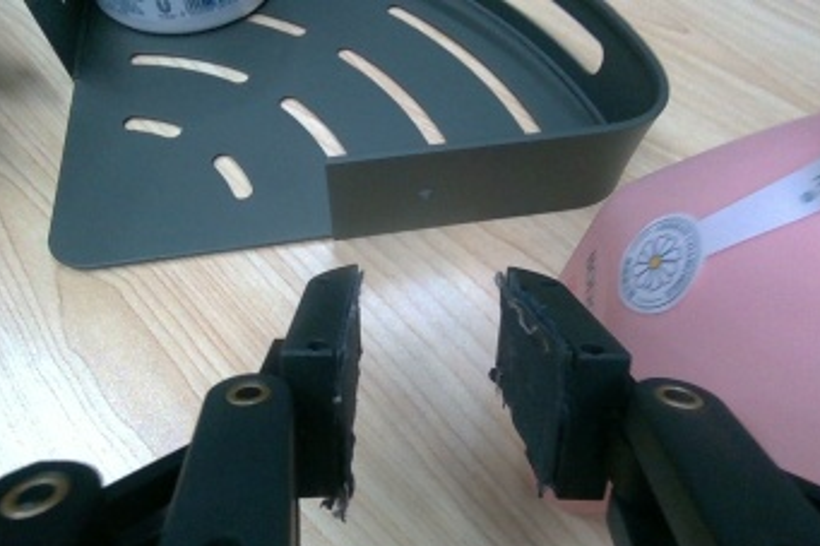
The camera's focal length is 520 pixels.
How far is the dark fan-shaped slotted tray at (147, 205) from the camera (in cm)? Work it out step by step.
Actual size ≈ 21.7 cm
Opposite edges: (68, 133), (643, 133)
Apparent size = 643 − 68 = 575 px
Depth = focal length × actual size / apparent size = 520 × 21.7 / 575 = 19.6 cm
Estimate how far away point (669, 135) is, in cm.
21.8
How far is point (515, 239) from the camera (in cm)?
19.2
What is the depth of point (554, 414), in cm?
7.8
